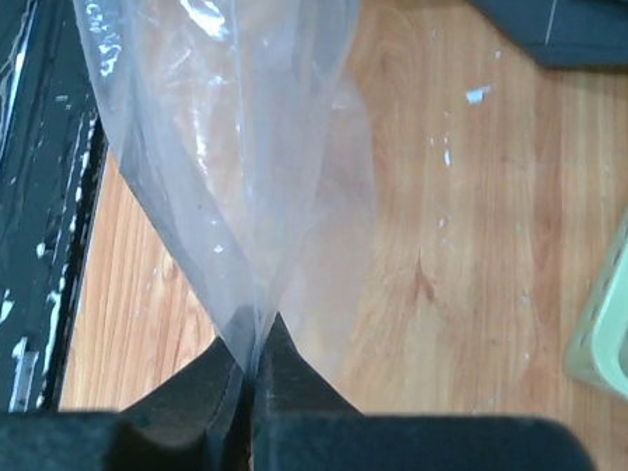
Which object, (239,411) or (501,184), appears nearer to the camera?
(239,411)

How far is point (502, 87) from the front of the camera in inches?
12.70

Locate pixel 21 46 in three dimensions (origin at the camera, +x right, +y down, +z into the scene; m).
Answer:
(-0.205, -0.132, 0.372)

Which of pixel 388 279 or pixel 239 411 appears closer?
pixel 239 411

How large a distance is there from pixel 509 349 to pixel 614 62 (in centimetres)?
15.9

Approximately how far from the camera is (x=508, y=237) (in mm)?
301

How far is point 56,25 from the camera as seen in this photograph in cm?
37.4

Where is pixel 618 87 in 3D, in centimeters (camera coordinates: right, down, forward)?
(16.9, -8.2, 31.4)

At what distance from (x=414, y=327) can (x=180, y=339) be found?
5.20 inches

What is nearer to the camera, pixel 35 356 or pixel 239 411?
pixel 239 411

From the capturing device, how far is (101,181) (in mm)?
342

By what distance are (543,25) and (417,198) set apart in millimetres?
115

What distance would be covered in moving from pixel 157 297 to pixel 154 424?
257mm

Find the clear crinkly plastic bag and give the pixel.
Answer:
(216, 129)

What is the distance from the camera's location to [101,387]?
1.012 ft

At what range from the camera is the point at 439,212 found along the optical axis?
30.9 cm

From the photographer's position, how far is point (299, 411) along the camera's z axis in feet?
0.260

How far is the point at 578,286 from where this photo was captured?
291 mm
